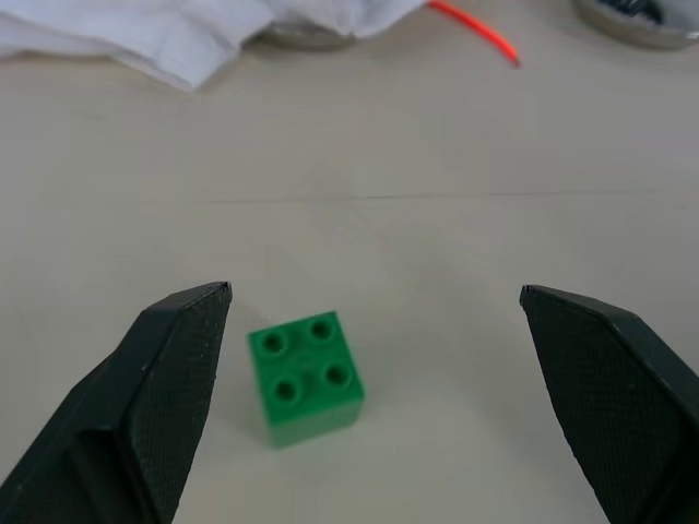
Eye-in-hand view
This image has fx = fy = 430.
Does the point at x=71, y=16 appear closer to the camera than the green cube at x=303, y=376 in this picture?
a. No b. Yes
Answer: a
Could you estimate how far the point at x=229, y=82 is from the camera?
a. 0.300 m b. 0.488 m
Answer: a
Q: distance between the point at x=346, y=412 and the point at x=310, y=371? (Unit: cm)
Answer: 2.0 cm.
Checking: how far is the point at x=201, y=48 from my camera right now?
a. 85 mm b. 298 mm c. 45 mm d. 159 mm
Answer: b
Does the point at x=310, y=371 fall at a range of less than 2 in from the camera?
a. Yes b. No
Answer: b
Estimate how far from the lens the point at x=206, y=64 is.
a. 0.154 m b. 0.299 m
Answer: b
